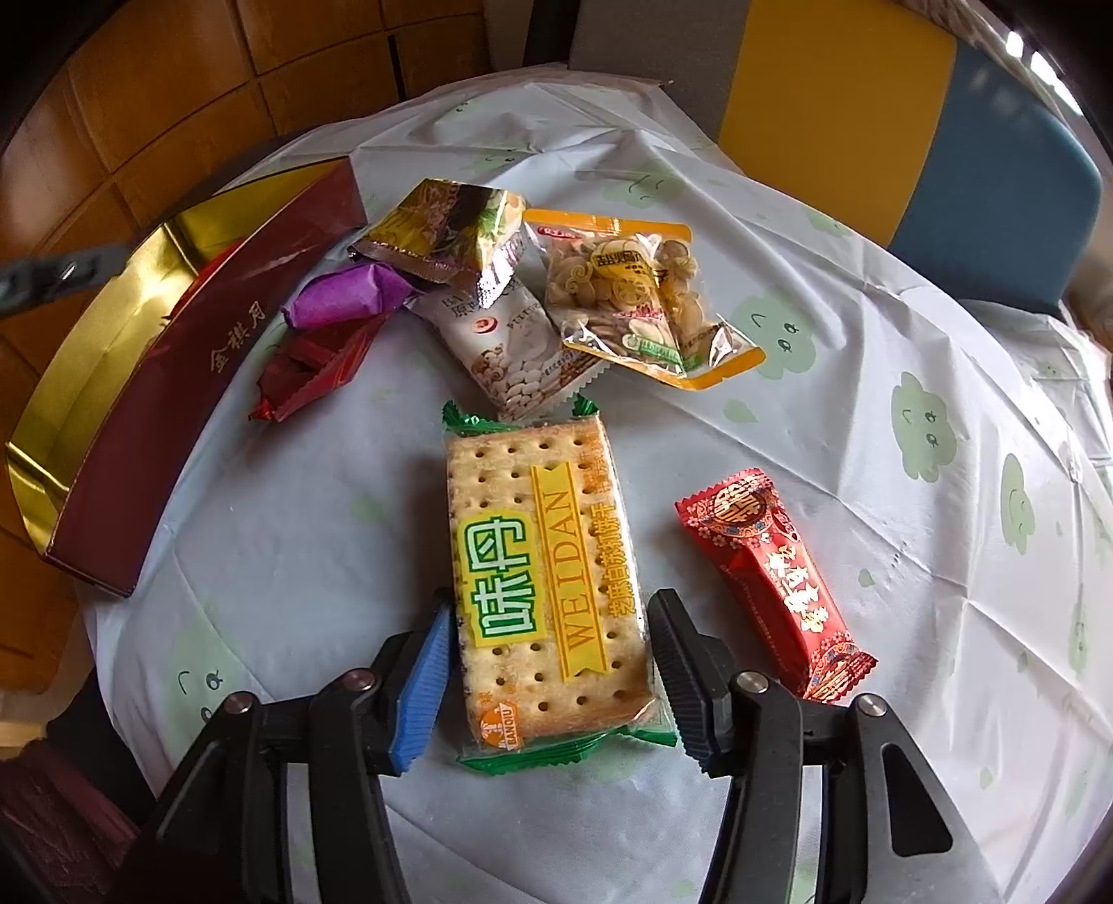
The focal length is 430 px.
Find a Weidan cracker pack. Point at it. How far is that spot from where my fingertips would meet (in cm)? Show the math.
Where the fingertips would meet: at (556, 603), depth ≈ 12.9 cm
Weidan cracker pack: at (550, 584), depth ≈ 10.6 cm
Ahead = object depth - fingertip depth = 10.6 - 12.9 = -2.3 cm
Right of the fingertips ≈ -0.2 cm
Down from the fingertips ≈ -1.1 cm
Total distance = sqrt(ahead^2 + right^2 + down^2) = sqrt((-2.3)^2 + (-0.2)^2 + (-1.1)^2) = 2.6 cm
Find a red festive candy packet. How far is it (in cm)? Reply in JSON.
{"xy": [772, 578], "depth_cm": 11.0}
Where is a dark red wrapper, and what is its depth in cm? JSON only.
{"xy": [312, 368], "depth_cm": 12.7}
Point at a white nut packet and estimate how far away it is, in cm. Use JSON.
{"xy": [514, 348], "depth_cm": 14.4}
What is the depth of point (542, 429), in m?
0.126
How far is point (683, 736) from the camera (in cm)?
7.6
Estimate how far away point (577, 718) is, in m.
0.093
